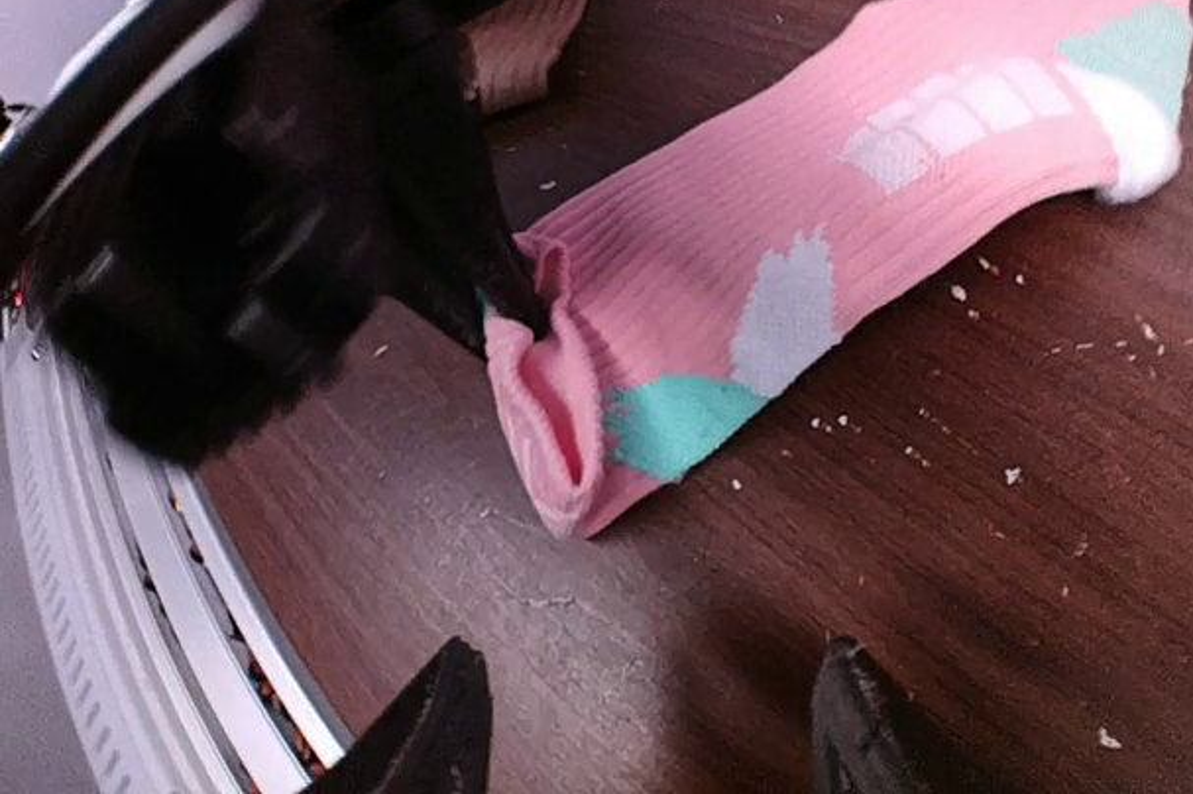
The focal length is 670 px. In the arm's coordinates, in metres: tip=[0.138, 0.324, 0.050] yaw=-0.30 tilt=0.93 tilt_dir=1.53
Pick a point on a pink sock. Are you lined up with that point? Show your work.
Pink sock: pixel (846, 225)
Where the gripper would land if lowered vertically: (716, 661)
Offset right in the picture: about 0.039 m
Offset up in the picture: about 0.088 m
Picture right, in the arm's axes = (cos(yaw), sin(yaw)) = (cos(-0.30), sin(-0.30)) = (0.955, -0.296)
Picture up, in the arm's axes = (-sin(yaw), cos(yaw)) = (0.296, 0.955)
Move = offset right * picture right + offset up * picture up = 0.039 * (0.955, -0.296) + 0.088 * (0.296, 0.955) = (0.063, 0.072) m
Goal = tip + move = (0.138, 0.324) + (0.063, 0.072) = (0.201, 0.396) m
Length of the move = sqrt(0.063^2 + 0.072^2) = 0.096 m
Lined up (within 0.02 m)? 0.096 >= 0.02, so no
